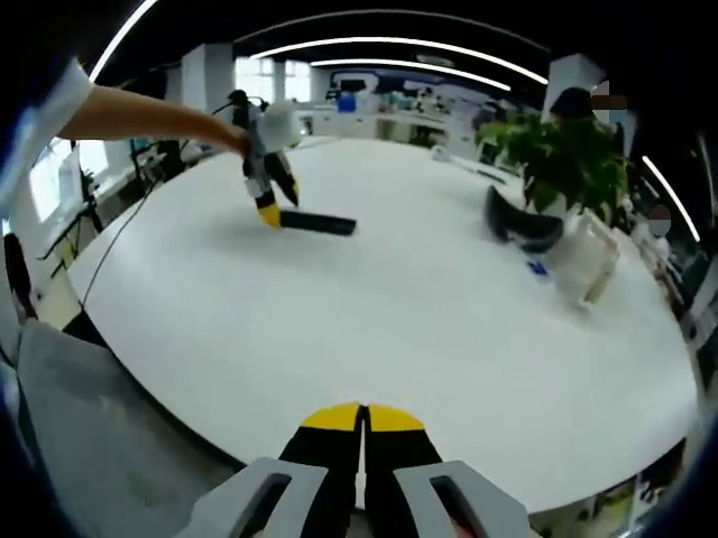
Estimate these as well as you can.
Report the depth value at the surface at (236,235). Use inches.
14.0 inches

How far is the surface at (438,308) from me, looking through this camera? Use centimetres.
27.0 centimetres

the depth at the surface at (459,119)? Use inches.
84.2 inches

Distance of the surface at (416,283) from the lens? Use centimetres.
29.9 centimetres

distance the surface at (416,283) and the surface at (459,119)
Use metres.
2.958 metres

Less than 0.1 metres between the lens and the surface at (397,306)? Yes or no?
no

